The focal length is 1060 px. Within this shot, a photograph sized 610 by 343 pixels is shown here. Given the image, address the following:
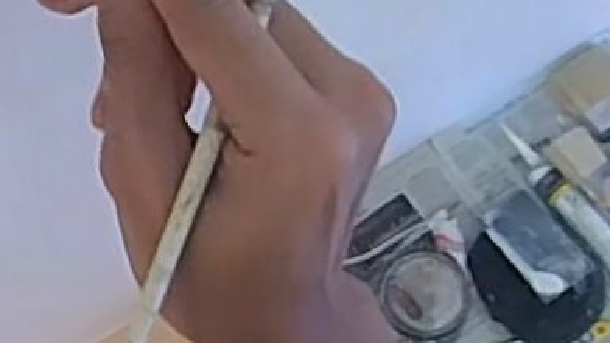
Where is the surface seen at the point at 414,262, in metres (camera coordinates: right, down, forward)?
(0.121, 0.101, 1.163)

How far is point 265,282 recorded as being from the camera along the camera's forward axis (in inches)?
11.26

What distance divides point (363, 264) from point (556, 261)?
0.237 metres

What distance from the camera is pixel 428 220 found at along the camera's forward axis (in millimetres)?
1321

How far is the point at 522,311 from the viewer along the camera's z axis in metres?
1.250

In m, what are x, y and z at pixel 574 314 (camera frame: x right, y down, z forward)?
(0.320, 0.169, 1.233)

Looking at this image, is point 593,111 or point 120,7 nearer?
point 120,7

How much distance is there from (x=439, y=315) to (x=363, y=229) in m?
0.194

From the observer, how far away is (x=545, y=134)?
1.340 metres

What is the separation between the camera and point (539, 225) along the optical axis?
1.272 metres

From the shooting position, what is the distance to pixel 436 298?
3.816ft

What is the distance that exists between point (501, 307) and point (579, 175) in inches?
7.56

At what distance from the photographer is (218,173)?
27.4 cm

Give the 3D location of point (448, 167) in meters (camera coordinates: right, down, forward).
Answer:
(0.182, -0.005, 1.327)

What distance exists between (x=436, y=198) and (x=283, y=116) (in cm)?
108.8

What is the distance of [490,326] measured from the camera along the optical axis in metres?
1.260

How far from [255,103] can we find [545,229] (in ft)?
3.474

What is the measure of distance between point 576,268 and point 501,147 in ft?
0.639

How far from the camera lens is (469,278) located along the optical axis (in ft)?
4.183

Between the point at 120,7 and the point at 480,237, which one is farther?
the point at 480,237

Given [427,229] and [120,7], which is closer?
[120,7]
